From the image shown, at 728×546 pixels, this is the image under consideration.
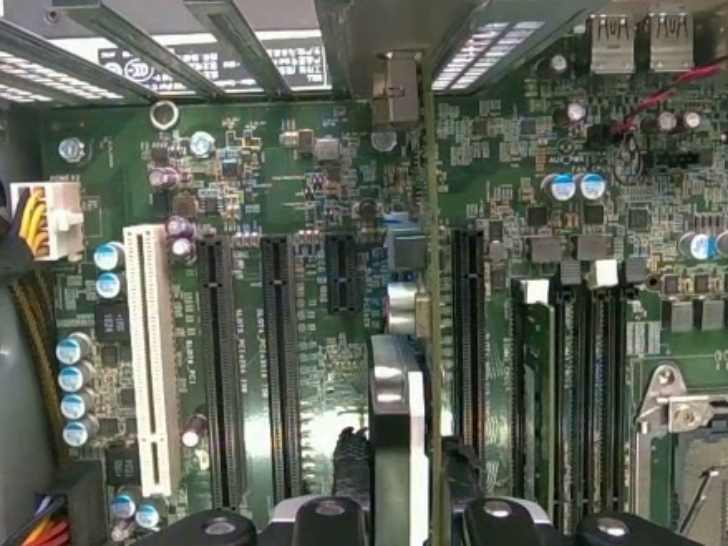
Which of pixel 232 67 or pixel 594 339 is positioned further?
pixel 594 339

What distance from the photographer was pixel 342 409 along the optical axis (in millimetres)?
220

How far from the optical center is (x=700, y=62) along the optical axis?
0.195 meters

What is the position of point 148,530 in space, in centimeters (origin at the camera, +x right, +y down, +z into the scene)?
(-7.2, 8.6, 21.9)

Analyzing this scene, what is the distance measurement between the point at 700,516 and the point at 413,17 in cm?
20.2

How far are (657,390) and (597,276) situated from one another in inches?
2.09

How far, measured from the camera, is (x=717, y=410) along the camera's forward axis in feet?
0.723

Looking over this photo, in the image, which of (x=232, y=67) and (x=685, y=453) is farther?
(x=685, y=453)

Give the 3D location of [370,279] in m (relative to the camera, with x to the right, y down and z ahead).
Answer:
(0.002, 0.002, 0.214)

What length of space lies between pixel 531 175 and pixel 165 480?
0.153 meters

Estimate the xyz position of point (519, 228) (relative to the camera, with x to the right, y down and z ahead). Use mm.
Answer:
(51, -15, 213)

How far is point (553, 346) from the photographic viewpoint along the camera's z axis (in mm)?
212

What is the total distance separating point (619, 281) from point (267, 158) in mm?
117

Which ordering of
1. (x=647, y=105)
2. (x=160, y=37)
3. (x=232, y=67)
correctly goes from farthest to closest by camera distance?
1. (x=647, y=105)
2. (x=232, y=67)
3. (x=160, y=37)

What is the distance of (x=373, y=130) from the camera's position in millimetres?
208

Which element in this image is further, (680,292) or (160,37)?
(680,292)

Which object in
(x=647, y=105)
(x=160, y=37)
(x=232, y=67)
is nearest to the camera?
(x=160, y=37)

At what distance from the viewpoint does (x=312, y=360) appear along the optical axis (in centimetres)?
21.8

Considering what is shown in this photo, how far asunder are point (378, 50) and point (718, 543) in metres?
0.205

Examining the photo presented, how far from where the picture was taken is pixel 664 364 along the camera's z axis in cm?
21.9

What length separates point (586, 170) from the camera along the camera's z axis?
0.211 metres

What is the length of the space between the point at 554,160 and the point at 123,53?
0.134 metres

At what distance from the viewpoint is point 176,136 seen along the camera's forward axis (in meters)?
0.208
